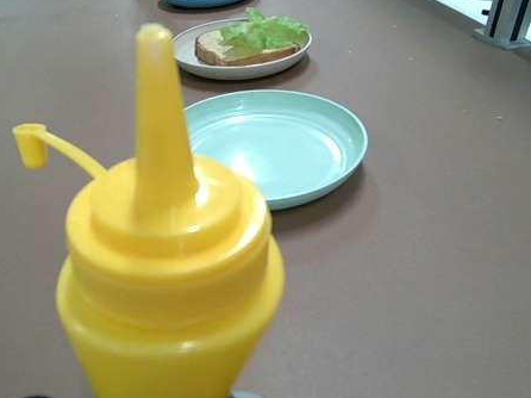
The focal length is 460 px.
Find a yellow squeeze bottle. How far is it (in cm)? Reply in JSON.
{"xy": [170, 281], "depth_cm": 7.6}
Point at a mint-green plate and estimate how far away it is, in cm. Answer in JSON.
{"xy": [294, 142], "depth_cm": 45.6}
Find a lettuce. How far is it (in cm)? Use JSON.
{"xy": [263, 32], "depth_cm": 61.4}
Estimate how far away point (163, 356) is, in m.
0.080
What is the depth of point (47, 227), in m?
0.392
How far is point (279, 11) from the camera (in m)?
0.821
